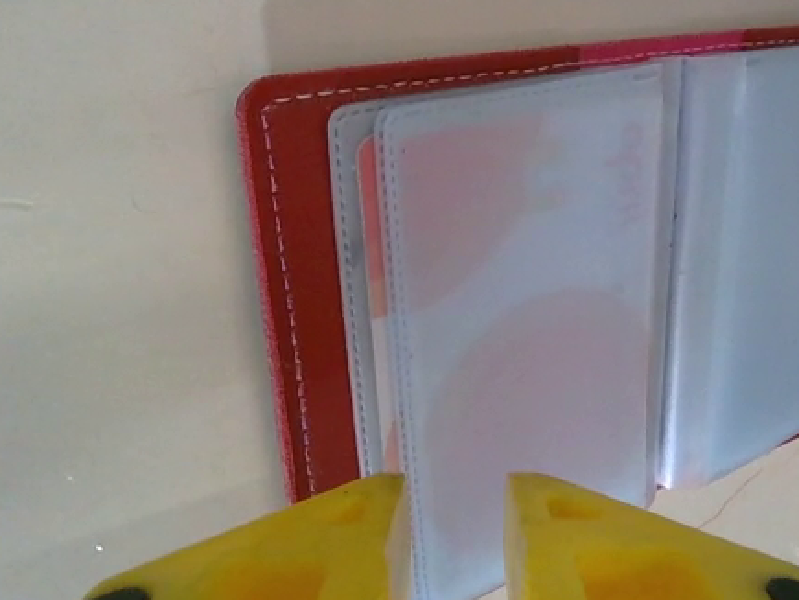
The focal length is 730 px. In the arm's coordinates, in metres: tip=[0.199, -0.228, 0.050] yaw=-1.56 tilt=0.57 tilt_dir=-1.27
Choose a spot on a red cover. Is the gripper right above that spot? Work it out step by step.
Red cover: pixel (282, 113)
Spot straight below the gripper: (368, 418)
Gap right in the image ~ -0.009 m
Gap up in the image ~ 0.049 m
Image right, in the arm's axes = (cos(yaw), sin(yaw)) = (cos(-1.56), sin(-1.56)) = (0.011, -1.000)
Image up, in the arm's axes = (-sin(yaw), cos(yaw)) = (1.000, 0.011)
Move = gap right * image right + gap up * image up = -0.009 * (0.011, -1.000) + 0.049 * (1.000, 0.011) = (0.049, 0.010) m
Target = tip + move = (0.199, -0.228) + (0.049, 0.010) = (0.248, -0.218) m
Length of the move = sqrt(0.049**2 + 0.010**2) = 0.050 m
Lined up (within 0.02 m)? 0.050 >= 0.02, so no
